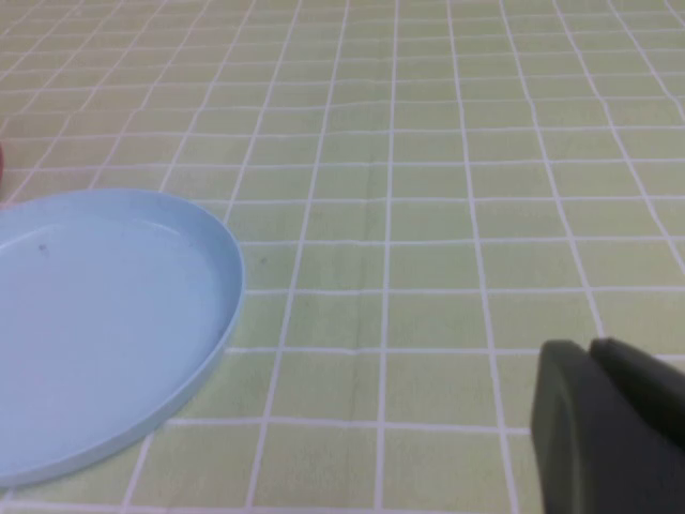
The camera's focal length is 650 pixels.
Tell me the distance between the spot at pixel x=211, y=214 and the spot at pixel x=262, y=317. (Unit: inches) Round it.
~3 inches
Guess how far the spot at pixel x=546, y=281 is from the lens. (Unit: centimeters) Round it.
It's about 33 centimeters away.
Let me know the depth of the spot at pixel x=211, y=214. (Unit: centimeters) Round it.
About 36 centimeters from the camera.
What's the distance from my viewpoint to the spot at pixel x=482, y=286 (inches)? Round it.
Maybe 13 inches.
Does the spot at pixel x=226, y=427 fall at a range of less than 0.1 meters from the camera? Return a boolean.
False
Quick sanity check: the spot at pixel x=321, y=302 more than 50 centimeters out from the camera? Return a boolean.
False
